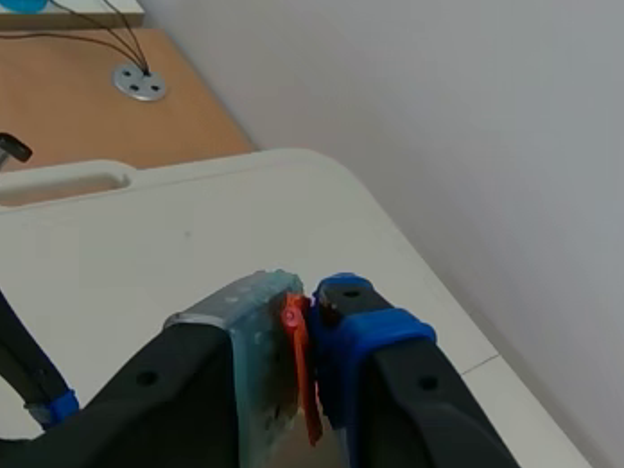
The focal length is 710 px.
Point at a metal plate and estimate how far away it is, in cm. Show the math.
Location: (133, 81)
Opposite edges: (113, 73), (165, 92)
Apparent size = √((165 − 113)² + (92 − 73)²) = 55 px
Actual size ≈ 7.2 cm
Depth = focal length × actual size ÷ apparent size = 710 × 7.2 ÷ 55 = 92.9 cm
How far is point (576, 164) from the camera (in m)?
0.67
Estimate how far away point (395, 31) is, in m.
0.77
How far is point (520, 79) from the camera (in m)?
0.68
